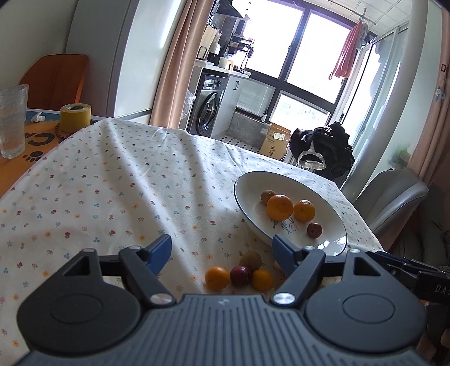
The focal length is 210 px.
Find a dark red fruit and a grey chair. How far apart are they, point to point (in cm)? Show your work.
Dark red fruit: at (240, 276), depth ≈ 21.1 cm
Grey chair: at (391, 197), depth ≈ 91.4 cm
Gap across the image ≈ 95.3 cm
Depth gap = 91.4 − 21.1 = 70.3 cm
Distance = √(gap across the image² + depth gap²) = √(95.3² + 70.3²) = 118.4 cm
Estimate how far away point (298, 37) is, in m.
2.12
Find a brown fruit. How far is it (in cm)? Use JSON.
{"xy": [267, 195], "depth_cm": 35.1}
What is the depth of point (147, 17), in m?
0.69
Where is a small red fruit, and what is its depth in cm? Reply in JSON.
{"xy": [314, 229], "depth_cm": 31.6}
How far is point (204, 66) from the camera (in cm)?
142.5
